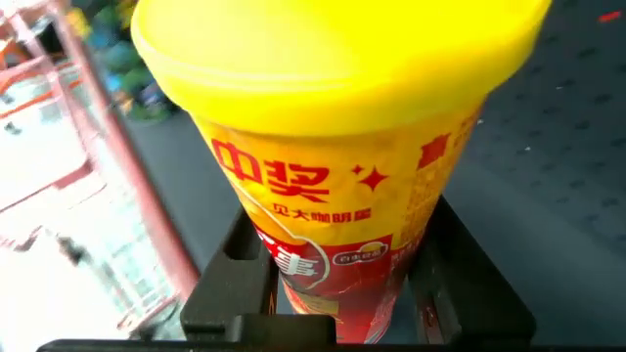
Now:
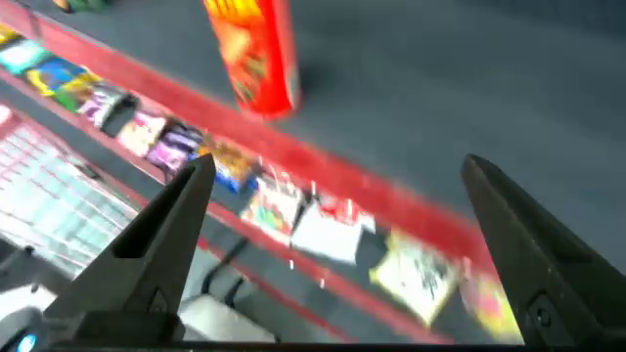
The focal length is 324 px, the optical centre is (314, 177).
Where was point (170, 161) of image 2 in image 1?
hidden
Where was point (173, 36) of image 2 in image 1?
[210, 180]
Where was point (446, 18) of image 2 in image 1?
[574, 277]
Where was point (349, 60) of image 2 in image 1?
[402, 307]
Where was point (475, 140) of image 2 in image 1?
out of view
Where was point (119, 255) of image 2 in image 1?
on the gripper
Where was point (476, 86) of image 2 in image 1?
out of view
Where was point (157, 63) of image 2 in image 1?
[175, 216]
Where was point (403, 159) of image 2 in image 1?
out of view
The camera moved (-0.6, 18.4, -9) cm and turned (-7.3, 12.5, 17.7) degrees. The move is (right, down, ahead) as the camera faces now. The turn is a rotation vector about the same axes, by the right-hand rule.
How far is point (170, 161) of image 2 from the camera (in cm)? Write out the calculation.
Match in image 1: hidden, so can't triangulate
Depth ≈ 80.5 cm
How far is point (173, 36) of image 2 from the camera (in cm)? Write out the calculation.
Match in image 1: (210, 180)
Lens distortion: small
Without the rotation = (210, 180) rotated by (7.3, -12.5, -17.7) degrees = (126, 184)
Disparity in y = 184 - 36 = 148 px
Pixels from centre = 184 - 177 = 7 px
Depth = (focal length × move down - pixels from centre × move ahead) / disparity = (324 × 18.4 - 7 × (-9)) / 148 = (5961.6 - (-63)) / 148 = 6024.6 / 148 = 40.7 cm
